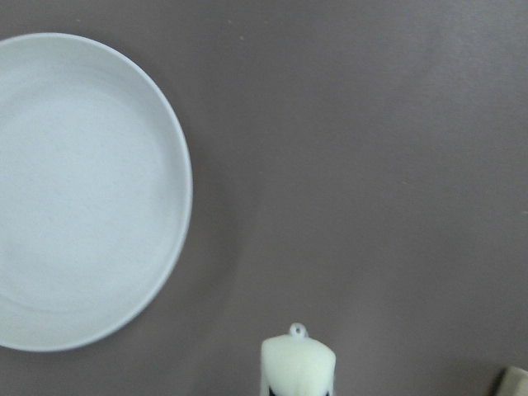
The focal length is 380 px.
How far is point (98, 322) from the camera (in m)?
0.246
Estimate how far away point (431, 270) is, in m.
0.244
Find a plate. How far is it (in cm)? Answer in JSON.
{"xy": [83, 190], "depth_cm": 26.6}
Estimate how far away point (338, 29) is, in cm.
26.0
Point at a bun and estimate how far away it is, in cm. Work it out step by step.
Position in the image: (298, 367)
Endpoints: (261, 359), (336, 359)
Size in pixels = 336 − 261 = 75 px
True size ≈ 2.9 cm
Distance from the camera = focal length × true size ÷ size in pixels = 380 × 2.9 ÷ 75 = 14.7 cm
